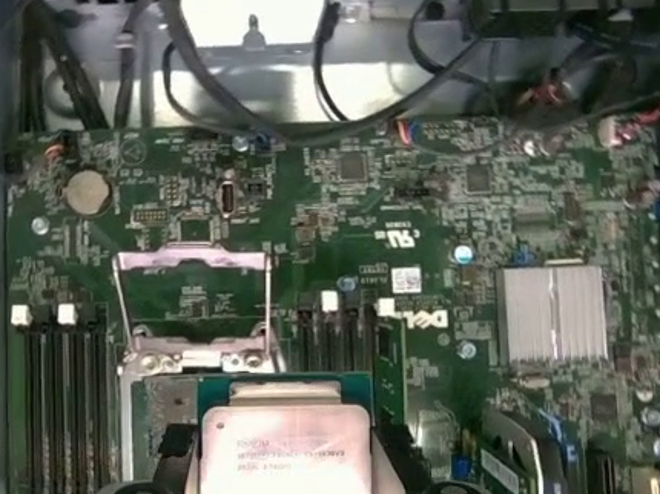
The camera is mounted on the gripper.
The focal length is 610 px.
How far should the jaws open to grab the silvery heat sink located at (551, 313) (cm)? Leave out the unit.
4.4

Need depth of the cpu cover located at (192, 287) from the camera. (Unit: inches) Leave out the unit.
11.0

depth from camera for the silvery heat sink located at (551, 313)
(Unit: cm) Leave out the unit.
26.7

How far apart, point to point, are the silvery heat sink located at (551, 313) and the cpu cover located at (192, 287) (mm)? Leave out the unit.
160

